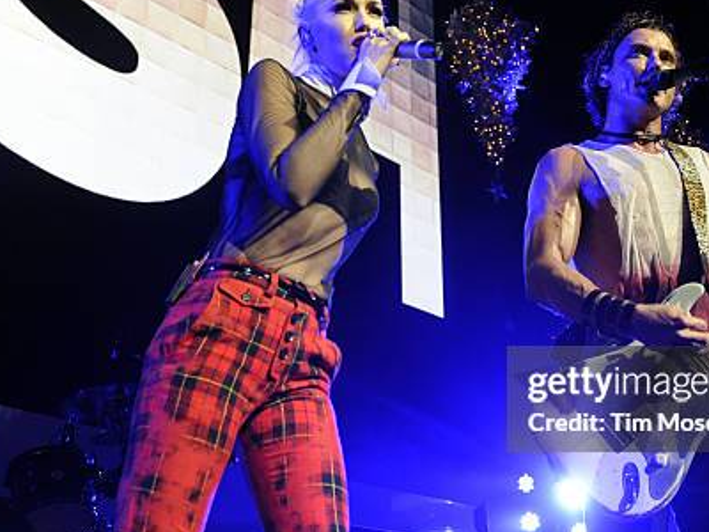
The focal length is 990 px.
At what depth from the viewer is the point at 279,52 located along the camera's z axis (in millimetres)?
4376

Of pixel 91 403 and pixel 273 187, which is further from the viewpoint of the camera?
pixel 91 403

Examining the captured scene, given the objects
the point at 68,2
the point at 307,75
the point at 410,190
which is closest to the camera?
the point at 307,75

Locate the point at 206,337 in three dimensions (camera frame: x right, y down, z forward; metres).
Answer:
(-0.26, 0.13, 1.76)

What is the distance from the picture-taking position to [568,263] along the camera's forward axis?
104 inches

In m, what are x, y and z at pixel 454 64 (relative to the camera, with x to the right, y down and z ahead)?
(0.52, -1.04, 5.11)

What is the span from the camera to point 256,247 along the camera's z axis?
1.89 metres

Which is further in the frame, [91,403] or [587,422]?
[91,403]

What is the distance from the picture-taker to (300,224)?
1.93m

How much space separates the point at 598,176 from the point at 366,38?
870 mm

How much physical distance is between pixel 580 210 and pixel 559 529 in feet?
9.64

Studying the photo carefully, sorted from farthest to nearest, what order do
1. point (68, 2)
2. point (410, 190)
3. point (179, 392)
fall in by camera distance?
point (410, 190) > point (68, 2) > point (179, 392)

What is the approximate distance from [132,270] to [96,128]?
0.58 meters

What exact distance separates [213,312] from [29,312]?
2.25 metres

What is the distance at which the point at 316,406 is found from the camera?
6.07ft

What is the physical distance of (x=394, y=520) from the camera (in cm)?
632

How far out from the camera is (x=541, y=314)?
5460 millimetres

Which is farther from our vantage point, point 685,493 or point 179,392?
point 685,493

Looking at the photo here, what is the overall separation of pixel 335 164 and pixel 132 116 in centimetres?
214

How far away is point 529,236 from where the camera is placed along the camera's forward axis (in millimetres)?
2668

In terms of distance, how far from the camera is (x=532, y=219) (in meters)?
2.68

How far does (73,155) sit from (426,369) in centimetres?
205

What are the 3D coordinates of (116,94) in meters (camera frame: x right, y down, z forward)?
(-0.89, -0.64, 3.79)
